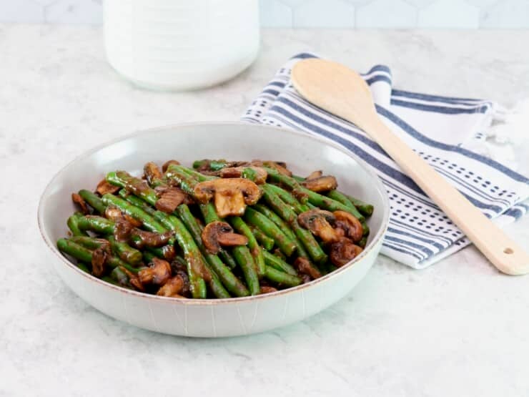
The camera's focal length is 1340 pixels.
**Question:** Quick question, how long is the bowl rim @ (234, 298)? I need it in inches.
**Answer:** About 8.5 inches, I think.

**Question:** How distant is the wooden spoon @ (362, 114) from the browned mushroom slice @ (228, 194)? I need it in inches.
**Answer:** Roughly 8.4 inches in a straight line.

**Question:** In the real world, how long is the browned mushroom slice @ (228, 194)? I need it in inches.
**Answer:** About 1.6 inches, I think.

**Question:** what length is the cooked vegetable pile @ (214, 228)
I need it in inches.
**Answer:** Best guess, 7.6 inches.

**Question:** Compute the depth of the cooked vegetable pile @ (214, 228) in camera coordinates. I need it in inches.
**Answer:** Its depth is about 32.5 inches.

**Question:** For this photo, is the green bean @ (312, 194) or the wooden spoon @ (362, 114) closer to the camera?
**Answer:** The green bean, it seems.

